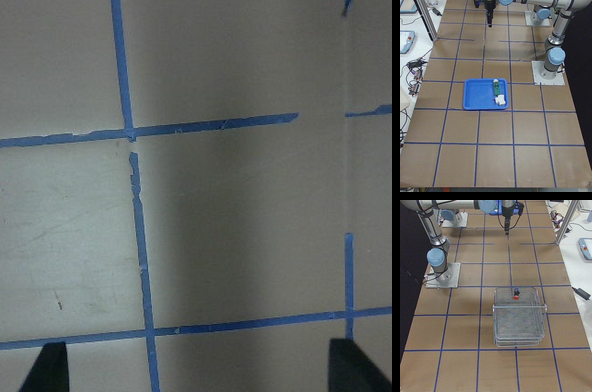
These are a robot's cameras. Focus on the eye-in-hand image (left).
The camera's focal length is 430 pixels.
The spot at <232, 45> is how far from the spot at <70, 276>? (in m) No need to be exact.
~0.32 m
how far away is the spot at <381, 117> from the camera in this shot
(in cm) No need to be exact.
~49 cm
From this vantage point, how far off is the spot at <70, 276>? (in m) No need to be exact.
~0.49 m
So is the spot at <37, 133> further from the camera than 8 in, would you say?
Yes
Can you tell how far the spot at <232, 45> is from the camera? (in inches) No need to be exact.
~18 in
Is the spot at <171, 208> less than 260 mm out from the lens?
No
